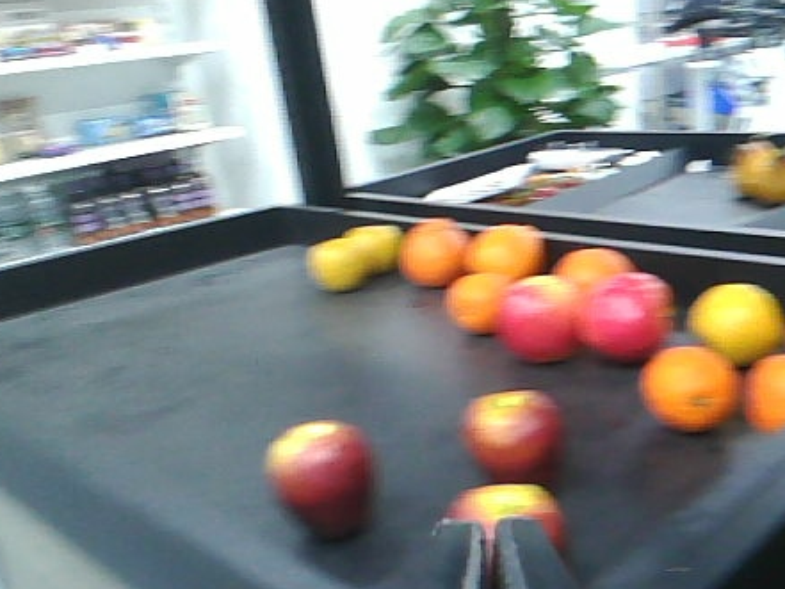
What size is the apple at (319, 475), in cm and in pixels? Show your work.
Real span ≈ 8.5 cm
Endpoints: (319, 420), (319, 536)
Span in pixels = 536 - 420 = 116 px
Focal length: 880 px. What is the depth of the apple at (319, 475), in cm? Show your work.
Distance from the camera = focal length · real span / span in pixels = 880 · 8.5 / 116 = 64.5 cm
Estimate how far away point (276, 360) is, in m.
1.046
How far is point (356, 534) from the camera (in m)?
0.666
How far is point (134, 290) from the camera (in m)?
1.389
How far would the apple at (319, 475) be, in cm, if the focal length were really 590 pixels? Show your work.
Distance from the camera = focal length · real span / span in pixels = 590 · 8.5 / 116 = 43.2 cm
